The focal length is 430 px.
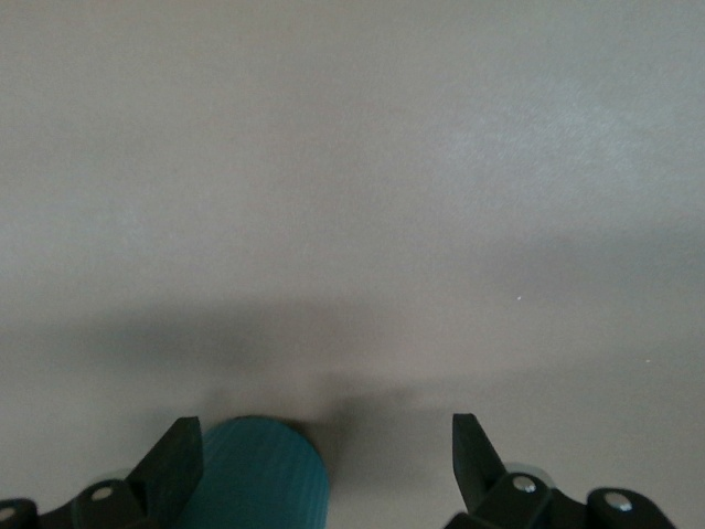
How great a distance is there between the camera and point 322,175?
0.665 ft

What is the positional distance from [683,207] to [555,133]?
2.69 inches

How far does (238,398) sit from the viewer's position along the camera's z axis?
210 mm

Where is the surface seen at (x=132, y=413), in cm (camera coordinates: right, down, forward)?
(-11.0, 7.5, 21.3)

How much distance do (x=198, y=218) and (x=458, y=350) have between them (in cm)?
14.1

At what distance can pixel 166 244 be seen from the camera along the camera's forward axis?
20.8cm

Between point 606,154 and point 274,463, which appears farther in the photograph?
point 606,154

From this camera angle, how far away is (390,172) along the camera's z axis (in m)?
0.201

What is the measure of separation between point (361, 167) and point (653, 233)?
0.458 feet

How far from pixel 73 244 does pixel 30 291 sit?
0.106 feet

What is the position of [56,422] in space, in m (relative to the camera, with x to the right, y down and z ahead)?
(-0.150, 0.080, 0.215)

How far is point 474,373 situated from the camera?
203 millimetres

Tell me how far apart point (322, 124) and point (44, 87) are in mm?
137

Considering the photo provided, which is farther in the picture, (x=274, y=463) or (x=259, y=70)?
(x=259, y=70)

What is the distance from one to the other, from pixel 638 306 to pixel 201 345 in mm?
210

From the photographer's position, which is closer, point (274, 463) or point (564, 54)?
point (274, 463)

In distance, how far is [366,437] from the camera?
0.681 ft

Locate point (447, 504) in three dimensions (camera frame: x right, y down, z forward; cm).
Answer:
(4.7, 11.8, 20.7)

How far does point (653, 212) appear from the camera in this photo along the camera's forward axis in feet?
0.640

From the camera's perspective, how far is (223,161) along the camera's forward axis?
0.672 feet

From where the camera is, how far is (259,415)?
21.0 cm
